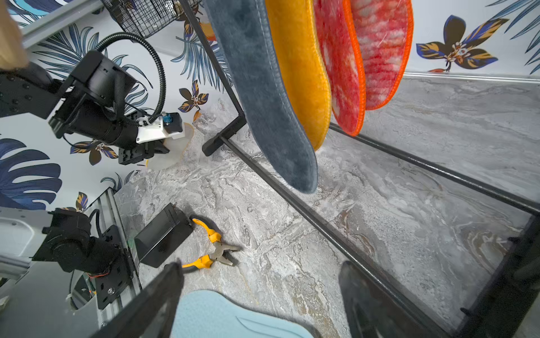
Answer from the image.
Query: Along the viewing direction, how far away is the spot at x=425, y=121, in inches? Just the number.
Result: 14.4
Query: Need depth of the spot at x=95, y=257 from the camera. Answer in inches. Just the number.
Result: 15.8
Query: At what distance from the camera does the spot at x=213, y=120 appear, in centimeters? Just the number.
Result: 68.0
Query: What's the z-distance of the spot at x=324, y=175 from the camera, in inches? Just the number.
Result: 14.9
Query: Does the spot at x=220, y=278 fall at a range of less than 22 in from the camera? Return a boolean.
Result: true
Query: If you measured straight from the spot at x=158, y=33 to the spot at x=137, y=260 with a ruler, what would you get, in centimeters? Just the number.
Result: 63.2
